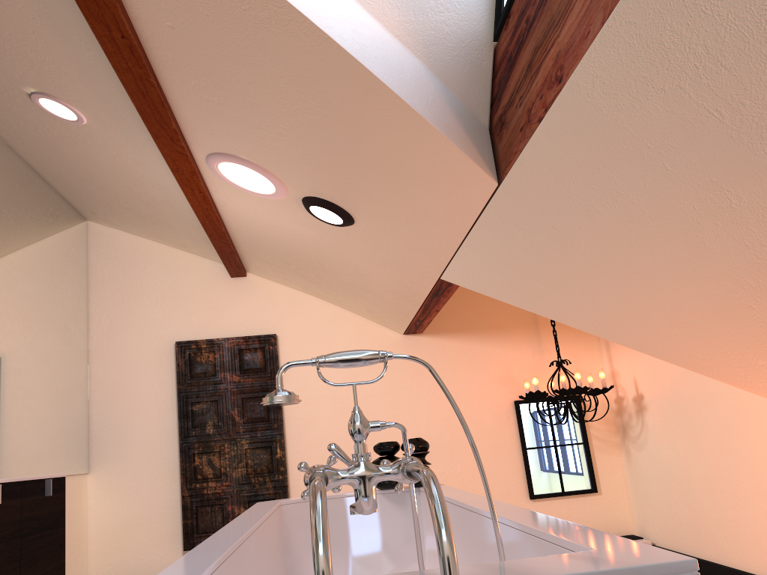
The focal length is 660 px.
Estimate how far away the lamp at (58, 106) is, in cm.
270.0
